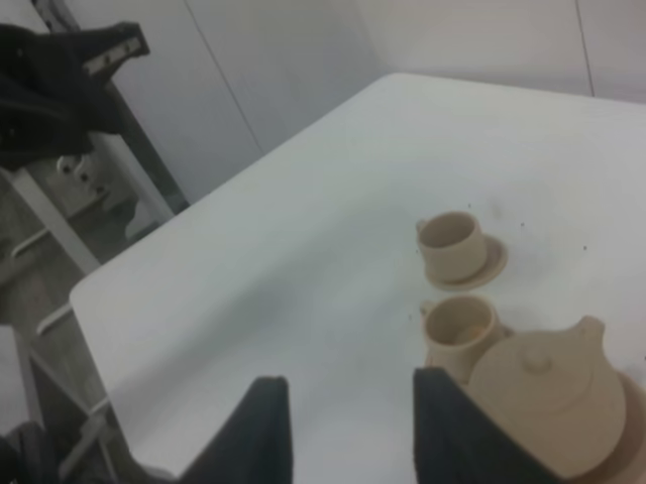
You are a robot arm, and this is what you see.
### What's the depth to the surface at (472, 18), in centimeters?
Roughly 78.2 centimeters.

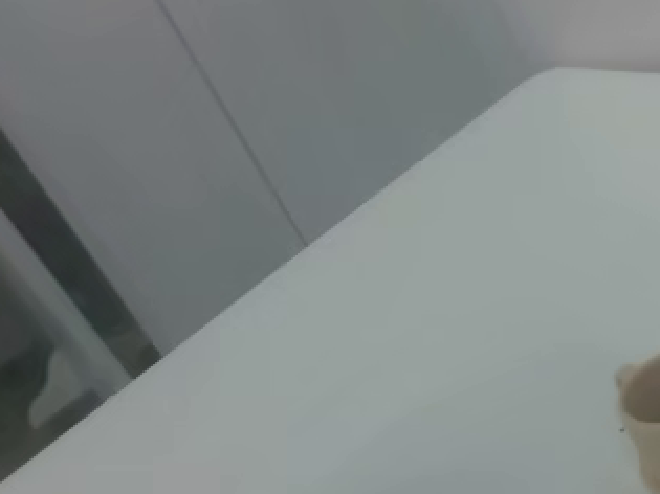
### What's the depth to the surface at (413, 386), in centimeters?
Roughly 70.7 centimeters.

